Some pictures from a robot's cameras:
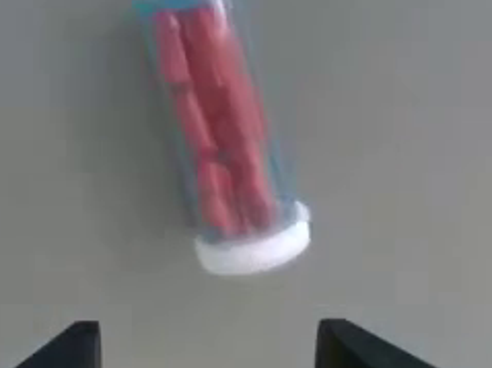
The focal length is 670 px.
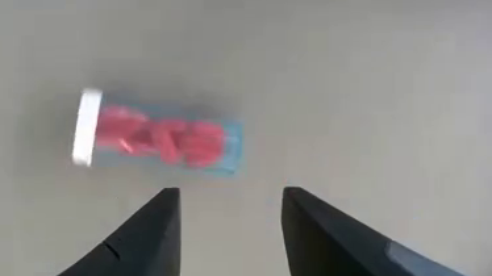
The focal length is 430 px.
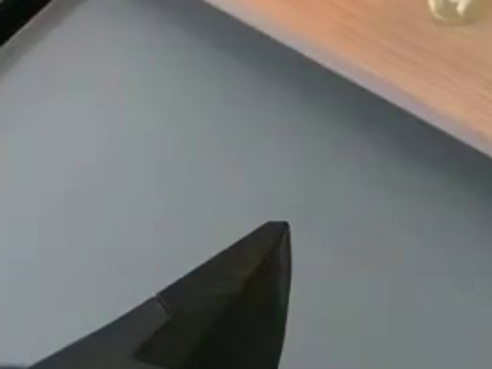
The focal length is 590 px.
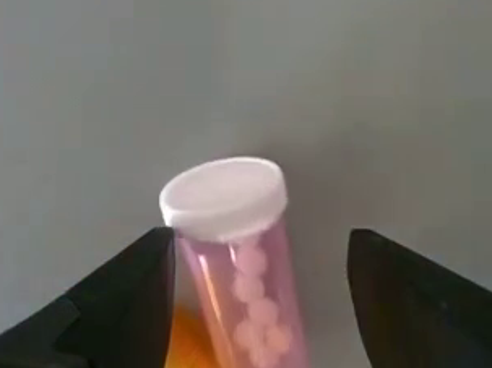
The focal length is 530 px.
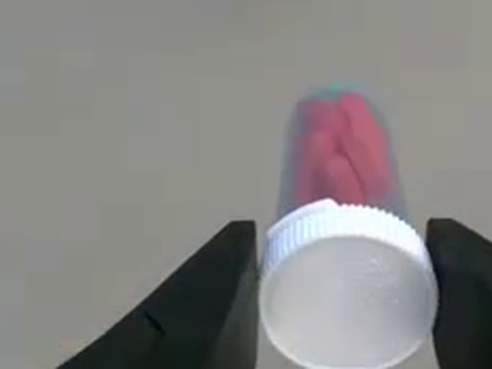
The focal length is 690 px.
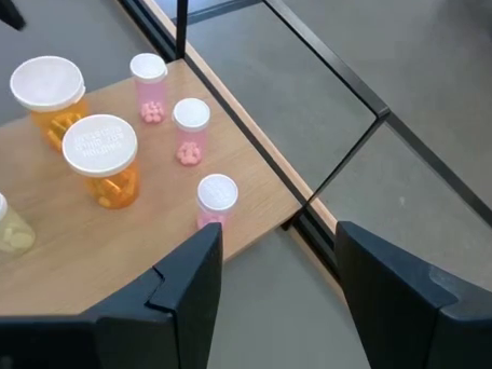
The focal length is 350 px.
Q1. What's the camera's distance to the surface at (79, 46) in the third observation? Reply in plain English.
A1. Seen from the camera, the surface at (79, 46) in the third observation lies at a depth of 32 cm.

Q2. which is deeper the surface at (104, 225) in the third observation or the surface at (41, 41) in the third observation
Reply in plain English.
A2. Of the surface at (104, 225) in the third observation and the surface at (41, 41) in the third observation, the more remote from the camera is the surface at (41, 41) in the third observation.

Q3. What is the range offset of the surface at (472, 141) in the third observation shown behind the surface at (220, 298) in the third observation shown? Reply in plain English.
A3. Along the optical axis, the surface at (472, 141) in the third observation shown lies beyond the surface at (220, 298) in the third observation shown by 13 cm.

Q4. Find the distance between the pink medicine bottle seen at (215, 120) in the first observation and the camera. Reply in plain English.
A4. From the lens, the pink medicine bottle seen at (215, 120) in the first observation is about 15 cm away.

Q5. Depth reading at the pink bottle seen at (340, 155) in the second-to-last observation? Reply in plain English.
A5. The pink bottle seen at (340, 155) in the second-to-last observation appears at a camera distance of 12 cm.

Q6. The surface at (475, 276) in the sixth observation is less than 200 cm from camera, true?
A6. Yes.

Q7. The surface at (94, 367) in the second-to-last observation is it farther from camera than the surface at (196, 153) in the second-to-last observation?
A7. No.

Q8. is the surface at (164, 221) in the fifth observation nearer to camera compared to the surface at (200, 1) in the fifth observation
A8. No.

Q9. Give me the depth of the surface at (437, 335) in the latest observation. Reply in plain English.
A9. The depth of the surface at (437, 335) in the latest observation is 6 cm.

